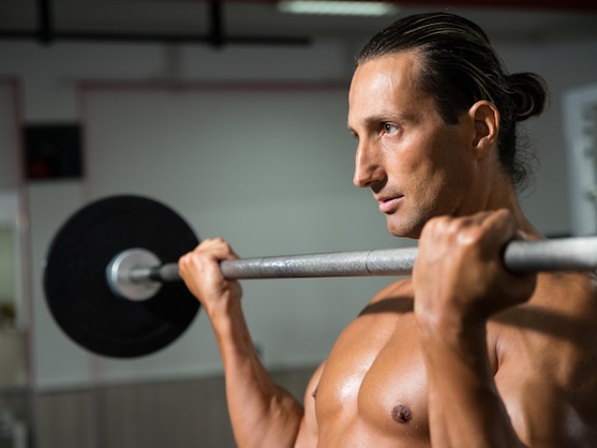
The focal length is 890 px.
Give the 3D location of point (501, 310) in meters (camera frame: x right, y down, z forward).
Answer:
(0.23, 0.10, 1.01)

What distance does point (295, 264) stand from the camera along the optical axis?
150cm

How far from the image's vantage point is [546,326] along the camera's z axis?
124cm

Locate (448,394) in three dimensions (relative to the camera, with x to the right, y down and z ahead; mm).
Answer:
(175, 199, 1042)

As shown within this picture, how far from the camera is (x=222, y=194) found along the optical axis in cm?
573

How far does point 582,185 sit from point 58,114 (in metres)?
3.04

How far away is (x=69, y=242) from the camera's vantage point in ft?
7.22

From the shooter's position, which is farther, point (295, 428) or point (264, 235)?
point (264, 235)

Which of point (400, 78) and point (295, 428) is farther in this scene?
point (295, 428)

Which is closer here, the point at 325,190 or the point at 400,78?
the point at 400,78

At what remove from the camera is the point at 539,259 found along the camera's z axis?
0.95m

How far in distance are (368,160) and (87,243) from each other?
3.45 feet

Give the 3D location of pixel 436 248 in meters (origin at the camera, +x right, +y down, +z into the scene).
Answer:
(0.16, 0.03, 1.01)

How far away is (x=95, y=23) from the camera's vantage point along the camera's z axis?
18.0ft

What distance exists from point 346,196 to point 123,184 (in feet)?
4.87

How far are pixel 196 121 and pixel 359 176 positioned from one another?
441cm

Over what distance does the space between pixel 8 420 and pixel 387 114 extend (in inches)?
183

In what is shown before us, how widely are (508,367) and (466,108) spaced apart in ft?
1.37

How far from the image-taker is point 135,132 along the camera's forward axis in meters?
5.56

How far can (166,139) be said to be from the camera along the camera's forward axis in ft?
18.5

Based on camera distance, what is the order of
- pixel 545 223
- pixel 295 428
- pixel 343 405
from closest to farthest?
pixel 343 405 → pixel 295 428 → pixel 545 223

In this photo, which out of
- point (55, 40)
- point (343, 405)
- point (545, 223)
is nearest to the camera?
point (343, 405)

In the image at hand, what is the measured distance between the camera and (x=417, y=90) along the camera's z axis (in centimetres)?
138
